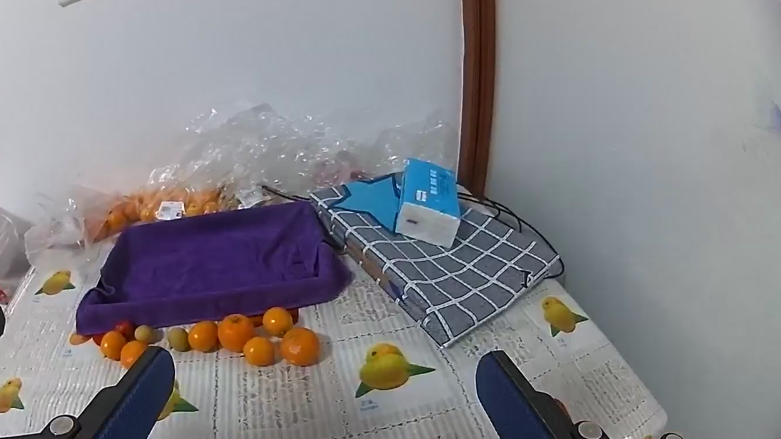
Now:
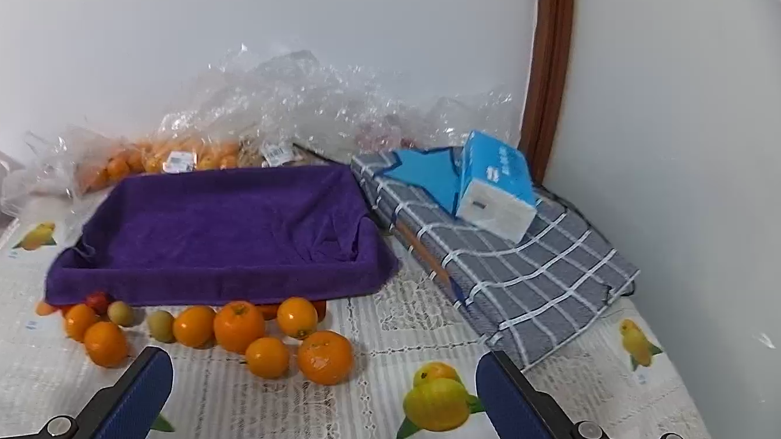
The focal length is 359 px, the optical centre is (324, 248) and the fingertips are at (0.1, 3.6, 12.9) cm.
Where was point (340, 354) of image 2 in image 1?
[310, 342]
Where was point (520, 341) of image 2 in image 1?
[443, 320]
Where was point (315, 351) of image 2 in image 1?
[292, 342]
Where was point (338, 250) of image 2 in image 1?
[304, 270]
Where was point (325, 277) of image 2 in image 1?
[295, 291]
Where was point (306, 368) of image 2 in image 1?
[287, 356]
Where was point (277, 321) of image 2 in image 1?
[263, 326]
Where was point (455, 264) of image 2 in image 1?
[391, 270]
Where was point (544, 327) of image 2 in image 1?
[466, 309]
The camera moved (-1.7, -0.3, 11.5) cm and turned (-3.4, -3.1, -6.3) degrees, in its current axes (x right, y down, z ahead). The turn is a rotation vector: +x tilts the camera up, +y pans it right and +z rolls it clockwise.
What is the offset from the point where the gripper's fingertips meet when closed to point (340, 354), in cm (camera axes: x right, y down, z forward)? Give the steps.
In image 1: (310, 342)
Lens distortion: small
Without the rotation = (310, 342) rotated by (3.4, 3.1, 6.3) degrees = (321, 318)
Disparity in y = 318 - 354 = -36 px
Pixels from centre = 318 - 248 = 70 px
Depth = (focal length * move down - pixels from centre * move ahead) / disparity = (359 * (-0.3) - 70 * 11.5) / (-36) = (-107.7 - 805) / (-36) = -912.7 / (-36) = 25.4 cm
Right of the camera: about 1.2 cm
Down from the camera: about 7.7 cm
From the fingertips = (right, down, depth) - fingertips = (1.2, 7.7, 25.4) - (0.1, 3.6, 12.9) = (1.1, 4.1, 12.5) cm
Would the fingertips close on that exact spot? no
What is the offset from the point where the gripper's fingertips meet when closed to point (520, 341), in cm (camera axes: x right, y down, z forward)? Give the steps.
In image 1: (443, 320)
Lens distortion: too large to triangulate
Depth: about 25.2 cm
Right of the camera: about 15.9 cm
Down from the camera: about 7.5 cm
From the fingertips = (right, down, depth) - fingertips = (15.9, 7.5, 25.2) - (0.1, 3.6, 12.9) = (15.8, 3.9, 12.3) cm
Would the fingertips close on that exact spot? no
